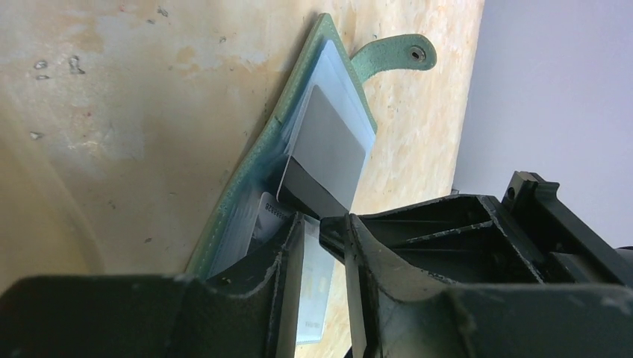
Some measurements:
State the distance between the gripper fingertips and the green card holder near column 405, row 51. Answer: I estimate 11 cm.
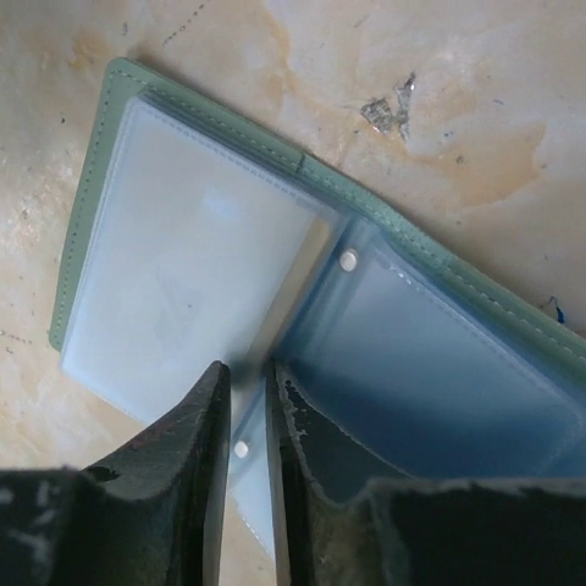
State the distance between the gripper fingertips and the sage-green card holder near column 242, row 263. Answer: I estimate 3 cm.
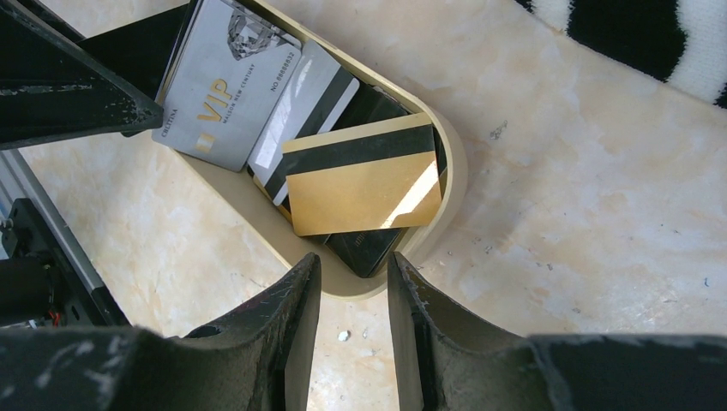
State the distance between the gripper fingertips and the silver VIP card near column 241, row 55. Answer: I estimate 13 cm.
